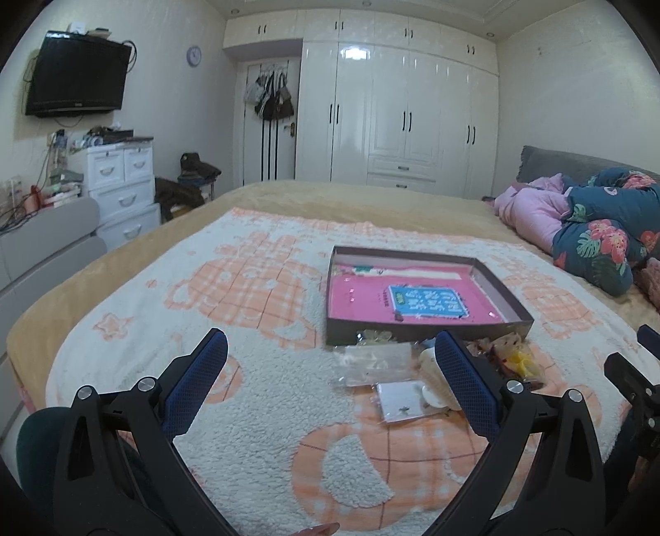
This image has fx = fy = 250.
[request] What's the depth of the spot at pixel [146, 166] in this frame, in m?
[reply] Roughly 1.200 m.
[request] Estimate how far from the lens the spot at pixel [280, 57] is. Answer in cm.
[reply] Roughly 249.8 cm.
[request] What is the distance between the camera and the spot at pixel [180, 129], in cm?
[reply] Roughly 187.8 cm.
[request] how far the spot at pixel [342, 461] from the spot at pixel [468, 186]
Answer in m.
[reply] Roughly 3.146 m.
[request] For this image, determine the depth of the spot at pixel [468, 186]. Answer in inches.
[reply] Roughly 102.9 in.
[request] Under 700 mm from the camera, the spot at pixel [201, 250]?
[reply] Yep.
